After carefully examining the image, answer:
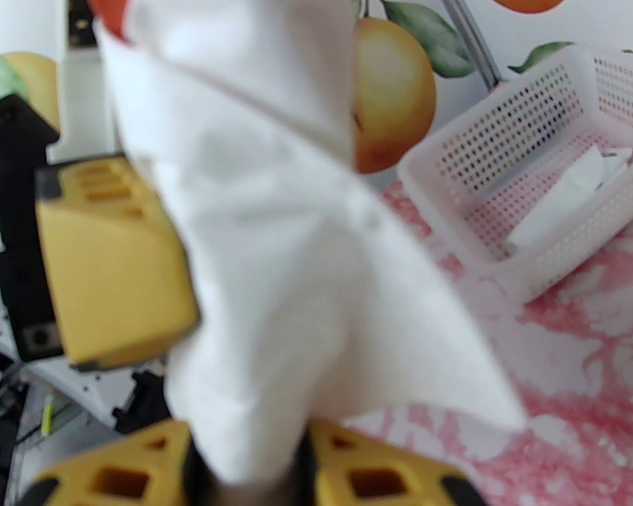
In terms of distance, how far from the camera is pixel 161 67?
2.06 inches

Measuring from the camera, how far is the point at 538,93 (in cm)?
51.2

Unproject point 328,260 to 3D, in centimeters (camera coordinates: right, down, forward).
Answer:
(0.2, 0.1, 6.1)

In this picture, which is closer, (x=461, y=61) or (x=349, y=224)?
(x=349, y=224)

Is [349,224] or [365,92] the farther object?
[365,92]

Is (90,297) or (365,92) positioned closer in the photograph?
(90,297)

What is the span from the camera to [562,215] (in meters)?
0.428

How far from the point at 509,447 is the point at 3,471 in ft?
6.783

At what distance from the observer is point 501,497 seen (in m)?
0.291

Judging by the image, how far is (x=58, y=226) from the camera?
0.073 meters

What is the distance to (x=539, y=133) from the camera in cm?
53.2

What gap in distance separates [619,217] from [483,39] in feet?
1.764

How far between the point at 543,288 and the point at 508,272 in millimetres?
85

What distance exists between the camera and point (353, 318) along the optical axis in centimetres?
6.5

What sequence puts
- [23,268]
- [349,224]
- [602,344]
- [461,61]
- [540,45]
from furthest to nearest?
[461,61], [540,45], [602,344], [23,268], [349,224]

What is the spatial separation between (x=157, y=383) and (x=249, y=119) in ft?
1.401

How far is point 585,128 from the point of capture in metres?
0.514

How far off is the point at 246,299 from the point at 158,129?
0.090 ft

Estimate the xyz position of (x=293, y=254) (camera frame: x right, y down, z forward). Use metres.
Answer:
(-0.003, 0.000, 0.061)

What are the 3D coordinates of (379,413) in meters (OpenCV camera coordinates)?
(0.068, 0.164, 0.429)

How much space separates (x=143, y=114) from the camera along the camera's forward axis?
58 millimetres

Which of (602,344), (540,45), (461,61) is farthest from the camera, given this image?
(461,61)

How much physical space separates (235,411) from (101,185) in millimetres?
55
